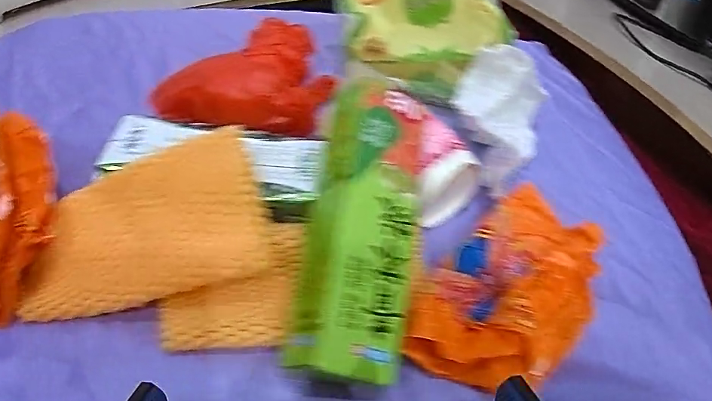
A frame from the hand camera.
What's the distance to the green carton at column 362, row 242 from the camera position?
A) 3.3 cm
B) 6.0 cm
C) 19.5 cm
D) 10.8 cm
C
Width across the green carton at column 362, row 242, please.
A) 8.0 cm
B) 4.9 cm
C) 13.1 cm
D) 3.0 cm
B
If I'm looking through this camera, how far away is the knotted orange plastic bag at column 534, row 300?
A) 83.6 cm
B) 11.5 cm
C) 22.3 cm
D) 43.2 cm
C
